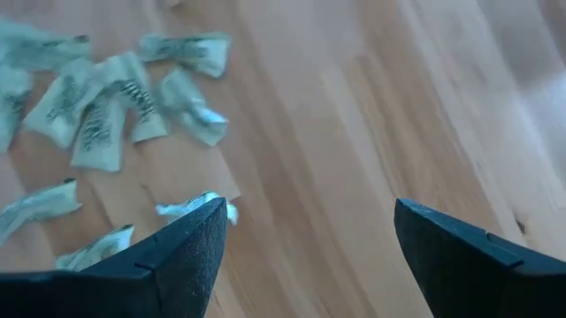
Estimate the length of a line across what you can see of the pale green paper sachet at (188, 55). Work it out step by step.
Actual size: about 6.0 cm
Edge pixels: (140, 55), (227, 55)
Apparent size = 227 - 140 = 87 px
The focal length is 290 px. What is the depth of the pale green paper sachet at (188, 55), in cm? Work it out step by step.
Distance = focal length * actual size / apparent size = 290 * 6.0 / 87 = 20.0 cm
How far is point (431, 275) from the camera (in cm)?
8.4
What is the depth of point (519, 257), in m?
0.063
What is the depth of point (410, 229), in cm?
9.5
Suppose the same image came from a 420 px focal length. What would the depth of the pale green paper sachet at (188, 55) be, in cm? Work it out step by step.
Distance = focal length * actual size / apparent size = 420 * 6.0 / 87 = 29.0 cm
